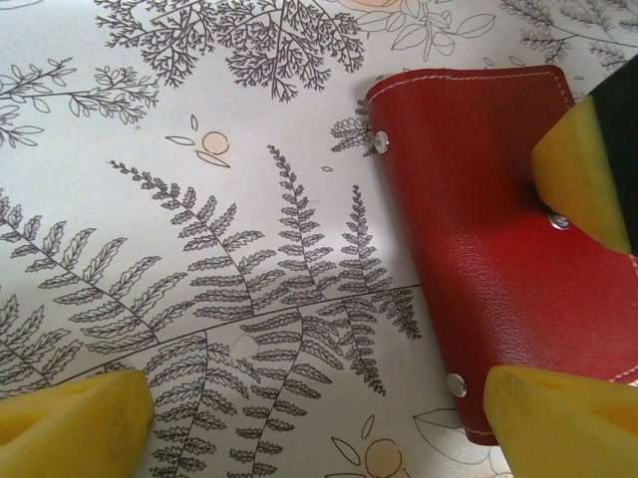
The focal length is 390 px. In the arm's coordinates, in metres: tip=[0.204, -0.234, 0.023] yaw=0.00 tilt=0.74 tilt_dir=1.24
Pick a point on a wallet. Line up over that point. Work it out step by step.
Wallet: pixel (488, 229)
Going straight down, the gripper lands at: (316, 376)
Offset right in the image ≈ 0.045 m
Offset up in the image ≈ 0.039 m
Image right, in the arm's axes = (cos(yaw), sin(yaw)) = (cos(0.00), sin(0.00)) = (1.000, 0.000)
Image up, in the arm's axes = (-sin(yaw), cos(yaw)) = (0.000, 1.000)
Move = offset right × image right + offset up × image up = 0.045 × (1.000, 0.000) + 0.039 × (0.000, 1.000) = (0.045, 0.039) m
New position = tip + move = (0.204, -0.234) + (0.045, 0.039) = (0.249, -0.195) m
Distance to move = √(0.045² + 0.039²) = 0.060 m
Already lined up (within 0.02 m)? 0.060 ≥ 0.02, so no
